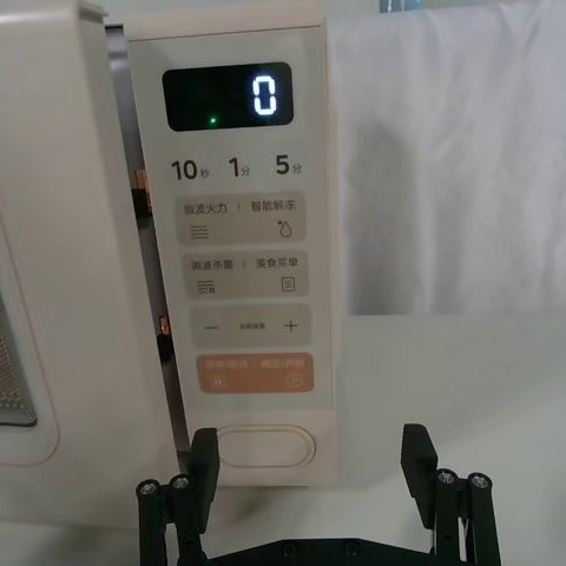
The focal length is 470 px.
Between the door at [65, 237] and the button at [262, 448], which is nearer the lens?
door
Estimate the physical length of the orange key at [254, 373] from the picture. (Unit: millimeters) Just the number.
59
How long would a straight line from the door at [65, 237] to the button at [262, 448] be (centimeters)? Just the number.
15.3
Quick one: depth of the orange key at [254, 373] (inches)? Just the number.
9.3
